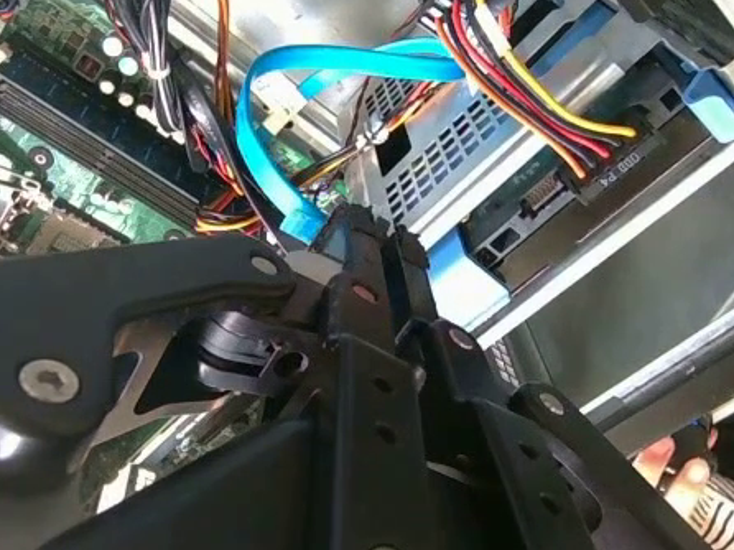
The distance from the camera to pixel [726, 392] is 20.8 centimetres.
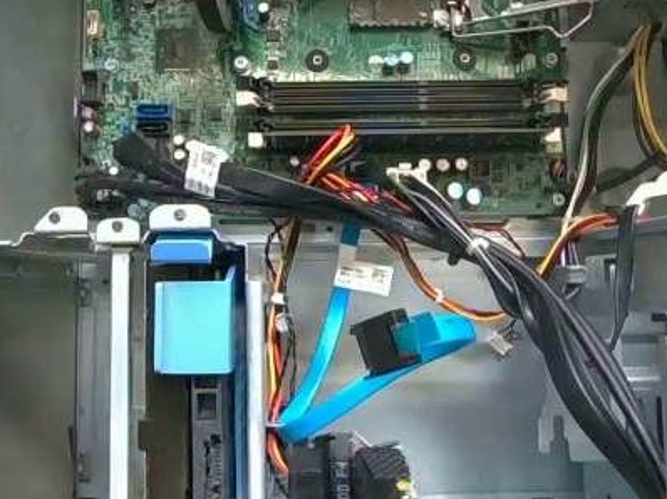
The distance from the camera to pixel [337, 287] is 29.3 centimetres.
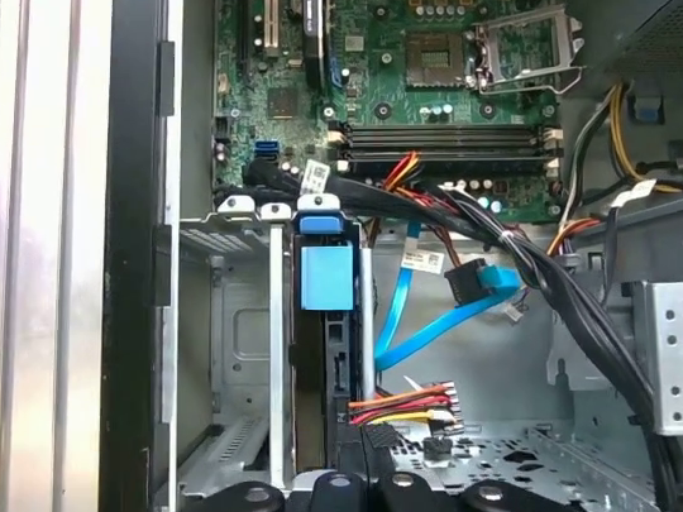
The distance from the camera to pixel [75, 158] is 37.2 centimetres.
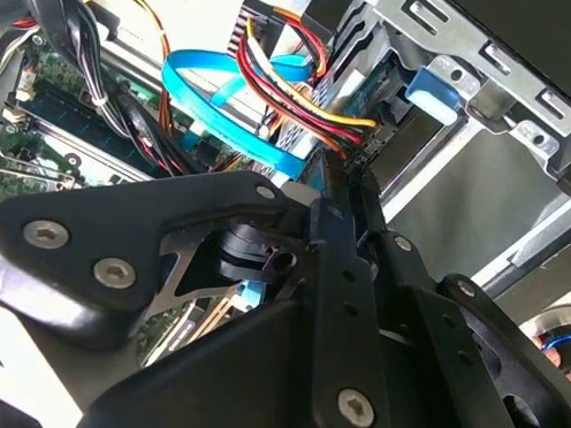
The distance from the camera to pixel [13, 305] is 6.8 centimetres.
